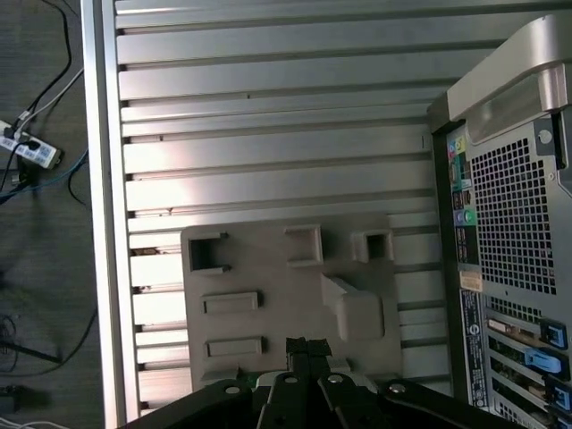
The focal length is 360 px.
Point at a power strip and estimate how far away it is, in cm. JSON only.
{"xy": [32, 151], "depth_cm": 117.5}
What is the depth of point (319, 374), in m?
0.13
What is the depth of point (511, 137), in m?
0.27
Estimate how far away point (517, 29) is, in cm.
38.7
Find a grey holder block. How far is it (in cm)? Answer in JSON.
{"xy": [268, 267], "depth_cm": 36.6}
